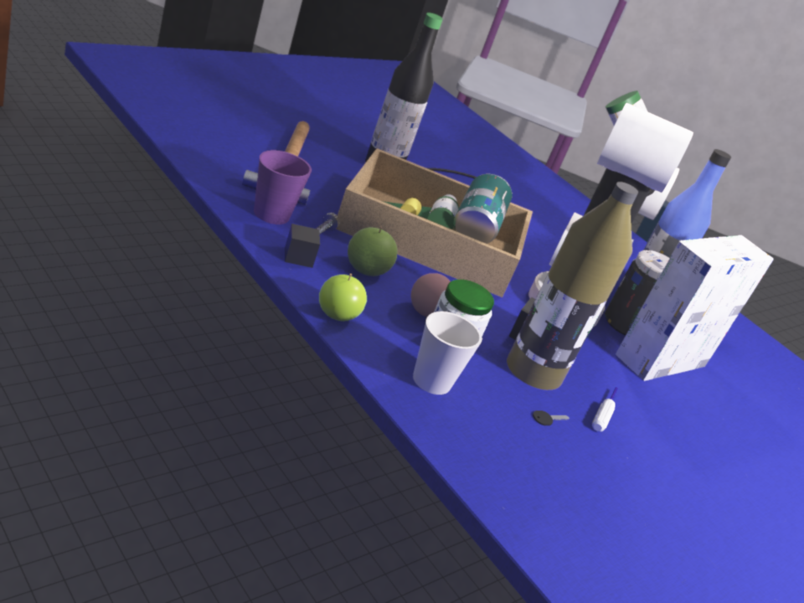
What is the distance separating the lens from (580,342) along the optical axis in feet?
4.132

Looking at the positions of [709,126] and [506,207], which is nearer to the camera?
[506,207]

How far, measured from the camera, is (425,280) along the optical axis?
132.0 cm

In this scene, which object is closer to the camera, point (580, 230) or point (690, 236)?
point (580, 230)

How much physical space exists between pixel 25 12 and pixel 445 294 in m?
2.911

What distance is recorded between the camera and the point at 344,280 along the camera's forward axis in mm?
1244

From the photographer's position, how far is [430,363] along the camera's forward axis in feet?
3.851

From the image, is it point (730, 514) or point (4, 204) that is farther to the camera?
point (4, 204)

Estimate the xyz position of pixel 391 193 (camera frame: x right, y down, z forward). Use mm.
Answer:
(-19, -196, 1642)

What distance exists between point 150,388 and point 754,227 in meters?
2.827

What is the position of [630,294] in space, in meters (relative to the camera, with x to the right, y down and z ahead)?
(0.371, -0.012, 1.464)

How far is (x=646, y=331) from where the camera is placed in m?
1.384

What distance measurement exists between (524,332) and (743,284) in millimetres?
370

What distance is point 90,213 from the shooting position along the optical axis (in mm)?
2489

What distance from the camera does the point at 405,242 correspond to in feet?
4.805

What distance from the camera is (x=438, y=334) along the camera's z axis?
1217 mm

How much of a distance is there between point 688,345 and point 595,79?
2539mm

